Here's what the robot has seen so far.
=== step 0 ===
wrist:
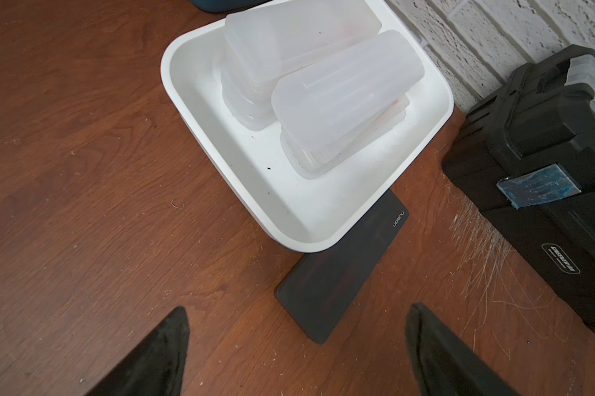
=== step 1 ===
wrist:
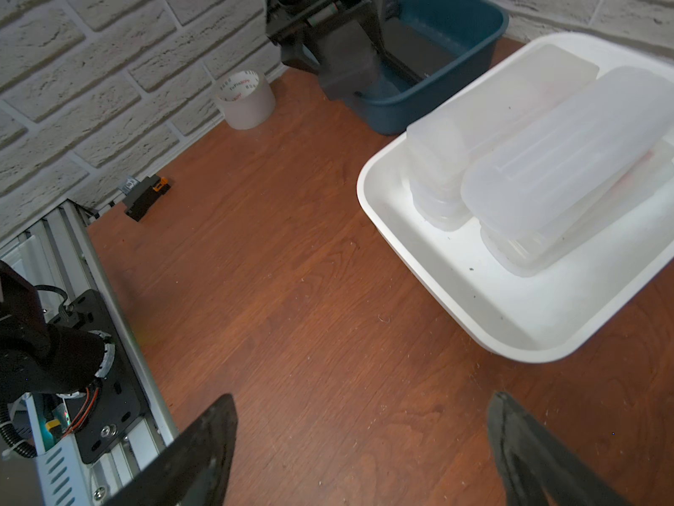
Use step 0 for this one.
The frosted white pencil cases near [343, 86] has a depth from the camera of 285mm.
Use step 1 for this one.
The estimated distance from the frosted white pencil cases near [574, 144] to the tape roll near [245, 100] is 458mm.
